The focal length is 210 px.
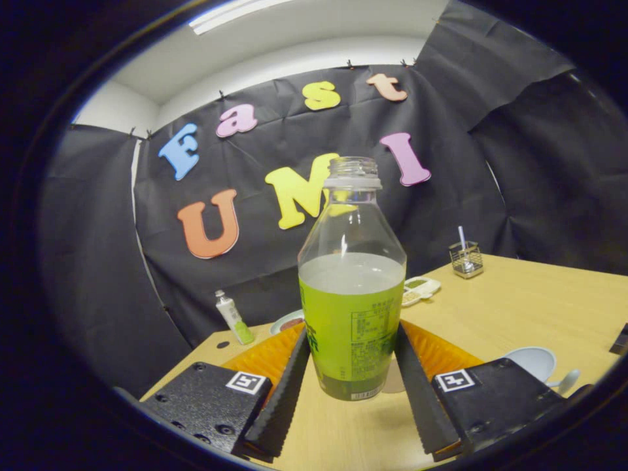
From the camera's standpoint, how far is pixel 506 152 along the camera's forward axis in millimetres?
566

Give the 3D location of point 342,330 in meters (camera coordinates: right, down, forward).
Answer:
(0.012, 0.055, 0.096)

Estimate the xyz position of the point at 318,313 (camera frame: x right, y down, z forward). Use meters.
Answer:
(0.001, 0.046, 0.102)

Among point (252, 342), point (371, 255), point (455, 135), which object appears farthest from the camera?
point (455, 135)

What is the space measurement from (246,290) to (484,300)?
0.801m

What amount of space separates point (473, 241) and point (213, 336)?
1.234 m

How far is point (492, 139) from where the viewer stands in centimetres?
61.0

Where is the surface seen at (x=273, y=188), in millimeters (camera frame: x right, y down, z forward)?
(-170, -214, 824)

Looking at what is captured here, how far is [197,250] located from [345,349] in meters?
0.885

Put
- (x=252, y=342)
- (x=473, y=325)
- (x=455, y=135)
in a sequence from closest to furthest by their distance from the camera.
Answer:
(x=473, y=325) < (x=252, y=342) < (x=455, y=135)

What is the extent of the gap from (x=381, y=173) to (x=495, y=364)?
83.3 centimetres

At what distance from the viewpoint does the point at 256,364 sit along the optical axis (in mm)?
87

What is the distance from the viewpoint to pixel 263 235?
2.655 ft

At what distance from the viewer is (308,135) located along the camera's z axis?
819 millimetres

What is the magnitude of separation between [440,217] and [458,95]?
780 mm

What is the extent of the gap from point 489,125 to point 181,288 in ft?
5.416

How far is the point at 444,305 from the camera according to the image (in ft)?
1.384

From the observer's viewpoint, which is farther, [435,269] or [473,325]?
[435,269]

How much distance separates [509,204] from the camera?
2.213 ft

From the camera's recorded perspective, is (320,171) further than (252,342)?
Yes

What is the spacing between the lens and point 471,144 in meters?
0.732

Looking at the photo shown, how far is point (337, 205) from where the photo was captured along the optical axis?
10.8cm

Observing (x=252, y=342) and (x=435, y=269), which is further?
(x=435, y=269)
